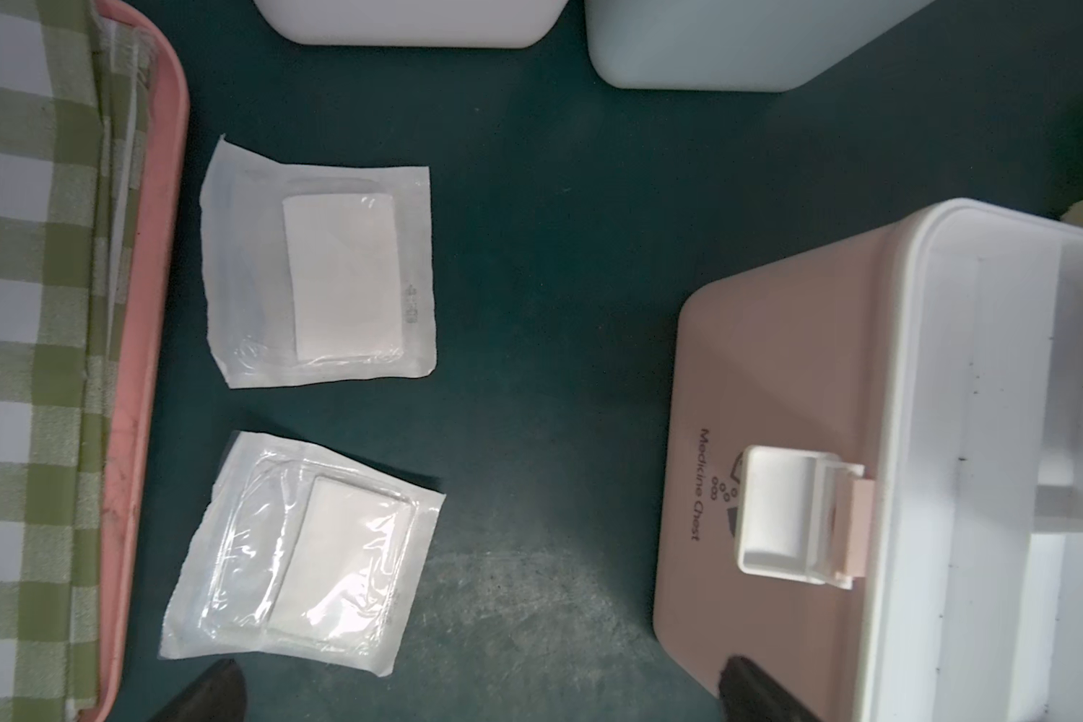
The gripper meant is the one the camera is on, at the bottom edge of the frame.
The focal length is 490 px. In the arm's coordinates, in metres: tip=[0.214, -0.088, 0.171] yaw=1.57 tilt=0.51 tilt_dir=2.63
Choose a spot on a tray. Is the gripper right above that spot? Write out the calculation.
Tray: at (154, 299)
Going straight down, the gripper lands at: (400, 516)
Offset right in the image ≈ -0.107 m
Offset up in the image ≈ 0.098 m
Image right, in the arm's axes = (cos(yaw), sin(yaw)) = (cos(1.57), sin(1.57)) = (0.001, 1.000)
Image up, in the arm's axes = (-sin(yaw), cos(yaw)) = (-1.000, 0.001)
Move = offset right × image right + offset up × image up = -0.107 × (0.001, 1.000) + 0.098 × (-1.000, 0.001) = (-0.098, -0.107) m
Goal = tip + move = (0.214, -0.088) + (-0.098, -0.107) = (0.116, -0.195) m
Distance to move = √((-0.098)² + (-0.107)²) = 0.145 m
Lined up (within 0.02 m)? 0.145 ≥ 0.02, so no
